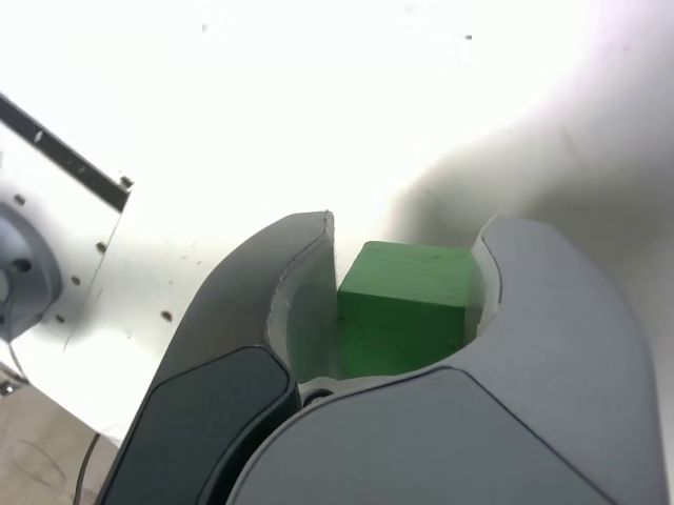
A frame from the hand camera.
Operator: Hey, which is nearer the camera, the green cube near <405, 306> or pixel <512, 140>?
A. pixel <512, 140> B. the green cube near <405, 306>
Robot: B. the green cube near <405, 306>
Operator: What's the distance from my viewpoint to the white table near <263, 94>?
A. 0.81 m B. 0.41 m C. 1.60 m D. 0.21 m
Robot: D. 0.21 m
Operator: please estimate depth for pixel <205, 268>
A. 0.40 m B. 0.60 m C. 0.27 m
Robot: C. 0.27 m
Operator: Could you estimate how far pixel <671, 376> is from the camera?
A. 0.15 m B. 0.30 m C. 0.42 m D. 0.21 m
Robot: D. 0.21 m
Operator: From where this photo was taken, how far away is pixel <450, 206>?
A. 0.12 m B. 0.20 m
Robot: B. 0.20 m
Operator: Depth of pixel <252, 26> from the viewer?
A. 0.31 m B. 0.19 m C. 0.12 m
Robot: B. 0.19 m
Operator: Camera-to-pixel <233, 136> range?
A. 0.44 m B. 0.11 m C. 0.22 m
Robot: C. 0.22 m
